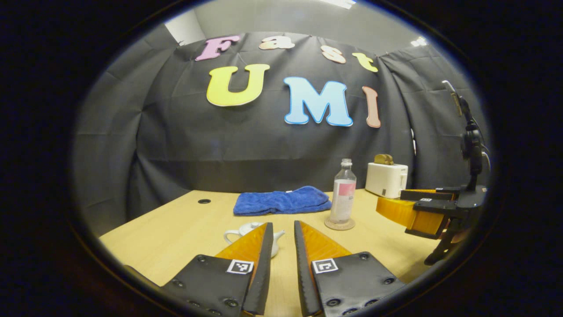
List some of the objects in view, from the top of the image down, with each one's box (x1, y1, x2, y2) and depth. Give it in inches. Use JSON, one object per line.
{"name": "yellow letter", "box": [207, 64, 270, 107], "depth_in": 24.1}
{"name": "blue letter", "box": [284, 77, 353, 126], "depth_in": 26.9}
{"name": "pink letter", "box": [362, 86, 381, 128], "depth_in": 27.7}
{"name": "clear bottle", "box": [329, 158, 356, 224], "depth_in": 13.7}
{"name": "white toaster", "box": [365, 163, 408, 199], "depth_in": 20.4}
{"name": "blue towel", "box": [234, 186, 332, 216], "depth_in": 20.7}
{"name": "round wooden coaster", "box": [324, 217, 355, 231], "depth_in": 13.9}
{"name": "white teapot", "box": [223, 222, 285, 258], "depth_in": 9.5}

